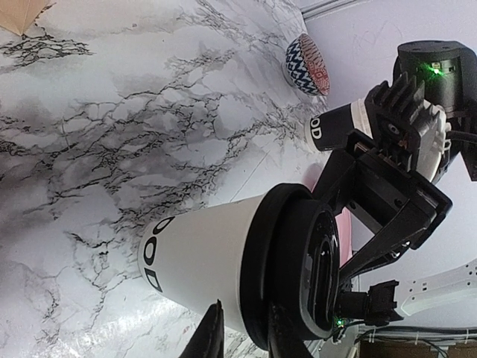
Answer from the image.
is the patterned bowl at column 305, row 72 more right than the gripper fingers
Yes

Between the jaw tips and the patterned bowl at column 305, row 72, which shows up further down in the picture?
The jaw tips are further down in the picture.

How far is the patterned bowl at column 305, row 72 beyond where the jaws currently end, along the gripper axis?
The patterned bowl at column 305, row 72: 33.2 cm.

